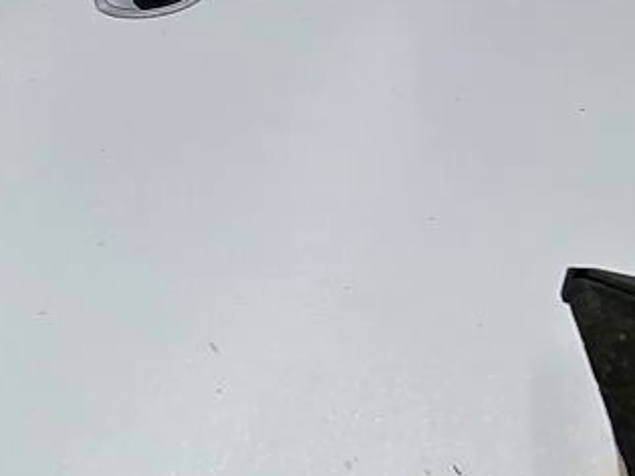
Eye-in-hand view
**Question:** I want to know how far pixel (470, 53) is from pixel (41, 95). Measure in inches.
**Answer:** around 6.7 inches

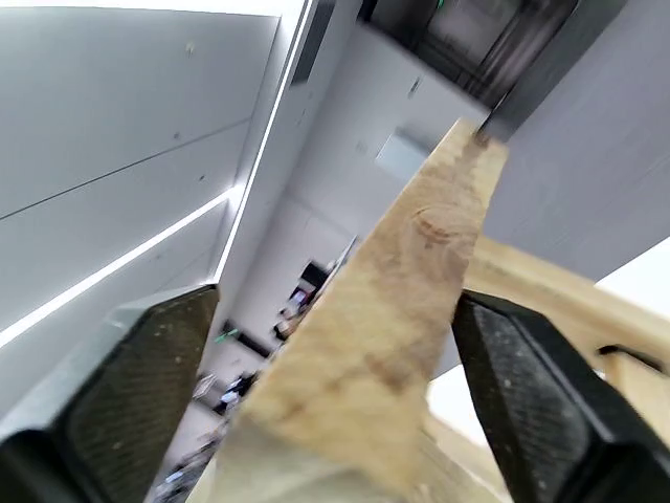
**Question:** I want to know how far pixel (370, 440) is from pixel (132, 414). Measure in inches.
**Answer:** around 1.9 inches

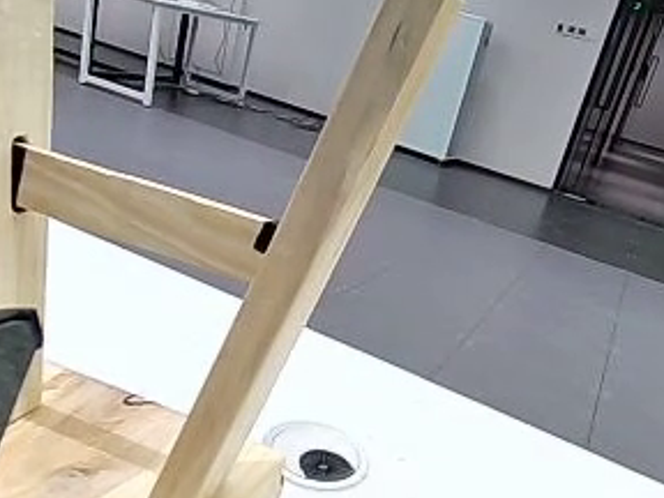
**Question:** I want to know how far pixel (171, 335) is from pixel (197, 459). Measure in inches.
**Answer:** around 7.6 inches

